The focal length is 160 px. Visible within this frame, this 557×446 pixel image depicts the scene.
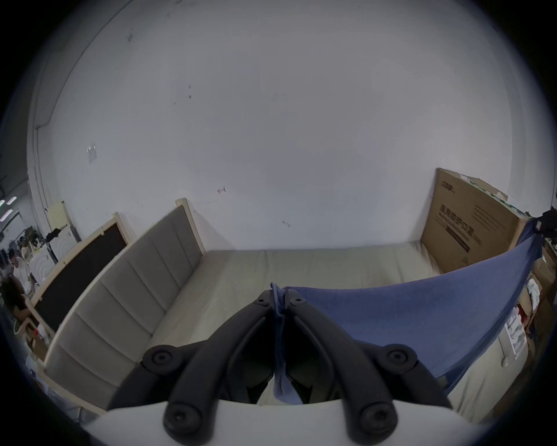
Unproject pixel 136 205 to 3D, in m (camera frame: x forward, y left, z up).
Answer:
(0.962, 1.095, 0.142)

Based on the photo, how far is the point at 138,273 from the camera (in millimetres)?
503

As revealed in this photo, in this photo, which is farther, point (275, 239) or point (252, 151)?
point (275, 239)

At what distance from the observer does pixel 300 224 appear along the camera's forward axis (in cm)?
90.0

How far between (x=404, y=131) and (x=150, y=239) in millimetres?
1322

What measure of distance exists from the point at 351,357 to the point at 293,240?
0.914 metres

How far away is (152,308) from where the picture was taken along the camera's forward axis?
1.761 ft

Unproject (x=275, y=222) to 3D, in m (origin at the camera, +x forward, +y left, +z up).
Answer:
(0.910, 0.020, 0.008)

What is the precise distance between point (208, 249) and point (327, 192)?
83.8cm

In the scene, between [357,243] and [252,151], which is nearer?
[252,151]

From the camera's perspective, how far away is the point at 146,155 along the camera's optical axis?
0.772m

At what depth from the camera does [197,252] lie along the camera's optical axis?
962mm

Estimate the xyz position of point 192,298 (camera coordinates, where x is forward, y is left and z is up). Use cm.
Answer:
(69.5, 42.7, -37.2)

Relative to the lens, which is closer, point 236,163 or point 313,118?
point 313,118

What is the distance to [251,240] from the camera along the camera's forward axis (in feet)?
3.230

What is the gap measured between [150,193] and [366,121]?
53.15 inches

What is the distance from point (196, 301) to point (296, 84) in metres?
1.110

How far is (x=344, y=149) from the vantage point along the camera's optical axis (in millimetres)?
687

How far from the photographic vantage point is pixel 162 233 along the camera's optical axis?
680 millimetres

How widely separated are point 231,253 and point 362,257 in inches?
30.49

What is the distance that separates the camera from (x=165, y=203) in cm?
92.8
